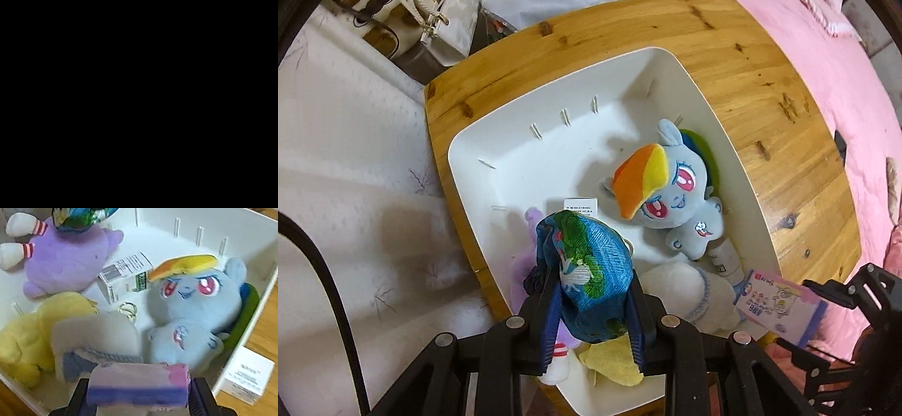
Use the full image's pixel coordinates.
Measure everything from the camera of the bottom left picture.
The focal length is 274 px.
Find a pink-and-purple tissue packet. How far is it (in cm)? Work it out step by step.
Position in the image: (139, 379)
Edge pixels: (89, 384), (187, 387)
Apparent size = √((187 − 89)² + (387 − 384)²) = 98 px
True size ≈ 3.9 cm
Distance from the camera = focal length × true size / apparent size = 274 × 3.9 / 98 = 10.9 cm
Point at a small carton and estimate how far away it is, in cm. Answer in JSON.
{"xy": [126, 277], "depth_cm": 30.6}
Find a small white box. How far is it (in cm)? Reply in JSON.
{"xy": [250, 374], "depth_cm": 23.3}
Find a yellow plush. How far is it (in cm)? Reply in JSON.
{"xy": [33, 339], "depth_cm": 24.3}
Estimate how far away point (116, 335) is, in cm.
22.0
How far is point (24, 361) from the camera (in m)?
0.242
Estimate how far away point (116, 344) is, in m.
0.216
